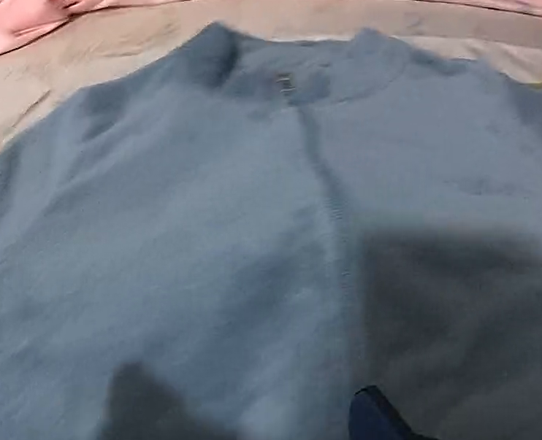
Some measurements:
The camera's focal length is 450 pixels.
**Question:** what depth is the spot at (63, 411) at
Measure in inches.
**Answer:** I'd say 5.5 inches.

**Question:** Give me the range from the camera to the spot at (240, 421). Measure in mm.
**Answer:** 140 millimetres, roughly.

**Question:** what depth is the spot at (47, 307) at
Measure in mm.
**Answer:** Its depth is about 168 millimetres.

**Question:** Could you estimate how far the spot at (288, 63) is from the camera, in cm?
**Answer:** 31.3 centimetres or so.

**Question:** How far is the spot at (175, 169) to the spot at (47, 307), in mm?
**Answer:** They're about 94 millimetres apart.

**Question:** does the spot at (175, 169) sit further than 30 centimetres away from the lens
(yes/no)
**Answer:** no

